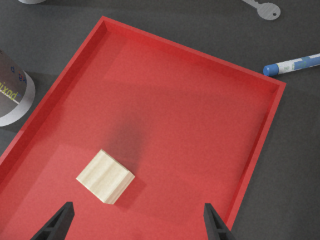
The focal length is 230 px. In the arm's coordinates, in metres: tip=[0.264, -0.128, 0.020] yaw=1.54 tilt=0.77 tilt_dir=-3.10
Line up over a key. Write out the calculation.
Key: pixel (264, 10)
Spot straight below the gripper: (150, 210)
Error right in the image ≈ 0.122 m
Error up in the image ≈ 0.214 m
Image right, in the arm's axes = (cos(yaw), sin(yaw)) = (cos(1.54), sin(1.54)) = (0.031, 1.000)
Image up, in the arm's axes = (-sin(yaw), cos(yaw)) = (-1.000, 0.031)
Move = error right · image right + error up · image up = 0.122 · (0.031, 1.000) + 0.214 · (-1.000, 0.031) = (-0.210, 0.129) m
Goal = tip + move = (0.264, -0.128) + (-0.210, 0.129) = (0.054, 0.001) m
Distance to move = √((-0.210)² + 0.129²) = 0.246 m
Lined up before the move (within 0.02 m)? 0.246 ≥ 0.02, so no
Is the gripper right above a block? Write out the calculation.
Block: pixel (106, 178)
Spot straight below the gripper: (150, 210)
Error right in the image ≈ -0.032 m
Error up in the image ≈ 0.023 m
Image right, in the arm's axes = (cos(yaw), sin(yaw)) = (cos(1.54), sin(1.54)) = (0.031, 1.000)
Image up, in the arm's axes = (-sin(yaw), cos(yaw)) = (-1.000, 0.031)
Move = error right · image right + error up · image up = -0.032 · (0.031, 1.000) + 0.023 · (-1.000, 0.031) = (-0.024, -0.031) m
Goal = tip + move = (0.264, -0.128) + (-0.024, -0.031) = (0.240, -0.159) m
Distance to move = √((-0.024)² + (-0.031)²) = 0.039 m
Lined up (within 0.02 m)? 0.039 ≥ 0.02, so no
